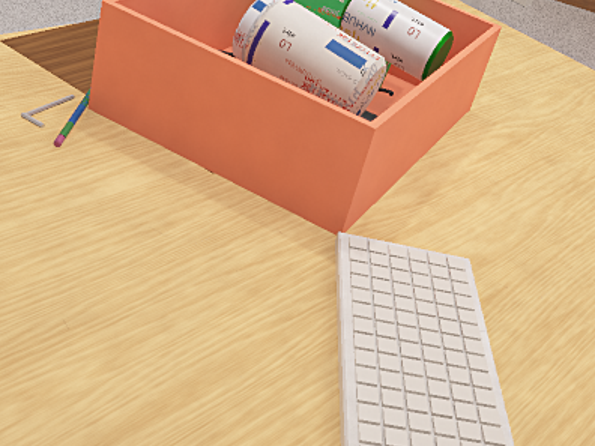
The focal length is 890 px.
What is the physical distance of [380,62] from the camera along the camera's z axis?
862 mm

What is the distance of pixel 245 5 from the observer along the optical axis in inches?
43.71

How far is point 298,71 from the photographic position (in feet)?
2.817

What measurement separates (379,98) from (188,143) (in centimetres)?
32.0

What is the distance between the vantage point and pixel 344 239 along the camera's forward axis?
0.815 metres

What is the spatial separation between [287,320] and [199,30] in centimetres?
44.7

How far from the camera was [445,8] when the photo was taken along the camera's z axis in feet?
3.623

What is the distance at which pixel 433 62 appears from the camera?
3.249ft

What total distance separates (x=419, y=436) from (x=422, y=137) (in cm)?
42.0

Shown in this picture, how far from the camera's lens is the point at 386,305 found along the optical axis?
744mm

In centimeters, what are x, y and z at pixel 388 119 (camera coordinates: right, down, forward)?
(8.2, -9.4, 79.8)

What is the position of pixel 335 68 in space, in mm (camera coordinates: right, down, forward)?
(37, -149, 847)

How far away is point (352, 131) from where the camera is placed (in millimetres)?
786

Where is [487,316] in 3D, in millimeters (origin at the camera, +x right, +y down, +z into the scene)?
(171, 84, 794)

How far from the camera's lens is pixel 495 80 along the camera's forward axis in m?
1.263
